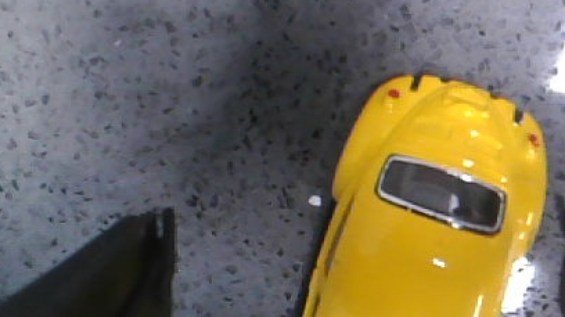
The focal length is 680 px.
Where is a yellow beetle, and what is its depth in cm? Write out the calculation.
Pixel: (439, 180)
Endpoints: (318, 257), (497, 314)
Size in the image = sqrt((497 - 318)**2 + (314 - 257)**2) = 188 px
True size ~ 4.0 cm
Depth = focal length * true size / size in the image = 680 * 4.0 / 188 = 14.5 cm
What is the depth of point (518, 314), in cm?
17.4
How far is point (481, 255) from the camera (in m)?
0.138
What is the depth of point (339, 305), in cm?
14.0
